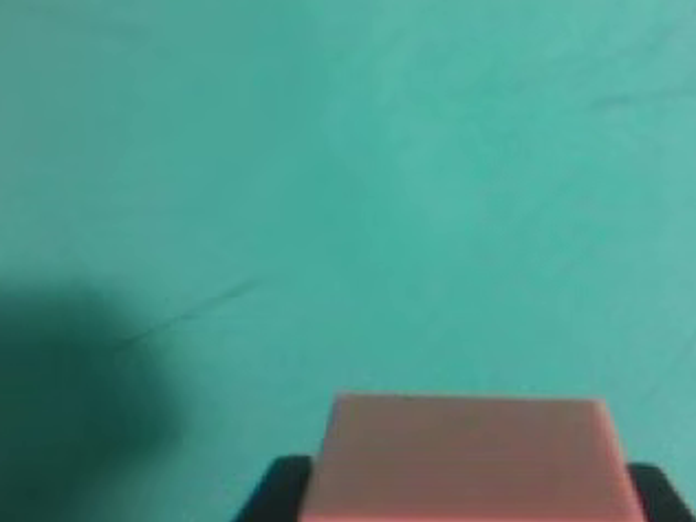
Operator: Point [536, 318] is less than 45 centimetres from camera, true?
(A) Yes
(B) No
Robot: A
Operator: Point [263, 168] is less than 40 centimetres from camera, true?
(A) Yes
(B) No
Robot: A
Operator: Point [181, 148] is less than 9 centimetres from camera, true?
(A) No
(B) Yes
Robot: A
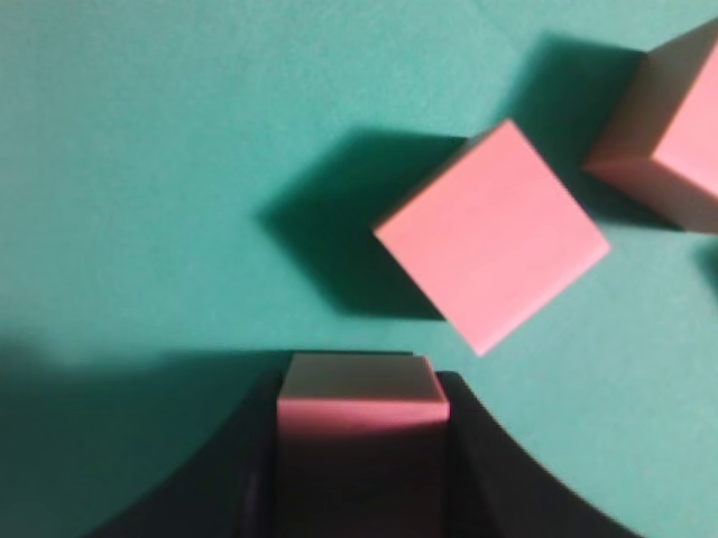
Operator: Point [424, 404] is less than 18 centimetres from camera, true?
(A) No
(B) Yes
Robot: B
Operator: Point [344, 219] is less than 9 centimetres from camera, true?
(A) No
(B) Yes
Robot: A
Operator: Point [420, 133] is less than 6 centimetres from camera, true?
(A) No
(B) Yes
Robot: A
